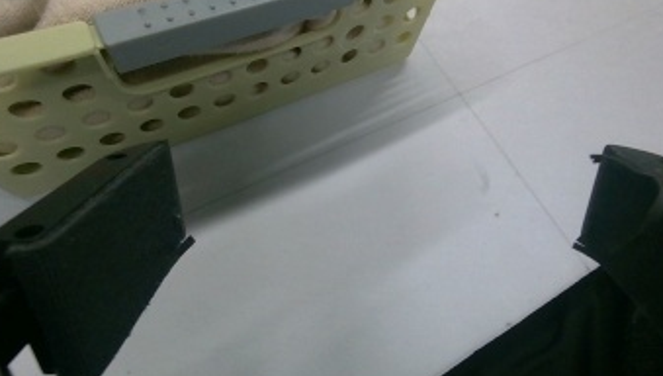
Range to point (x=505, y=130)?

about 0.214 meters

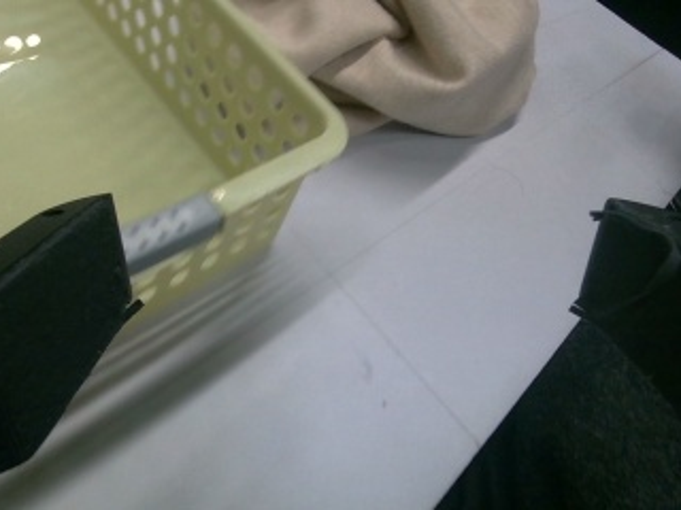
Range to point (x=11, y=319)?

about 0.059 meters

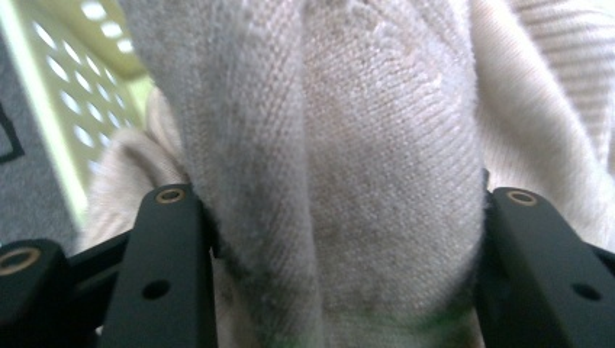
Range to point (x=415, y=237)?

about 0.068 meters

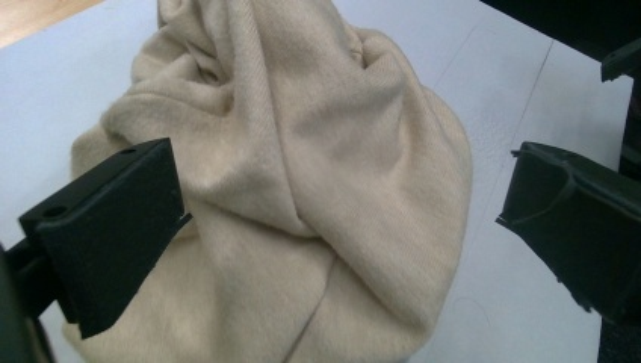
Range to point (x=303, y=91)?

about 0.156 meters

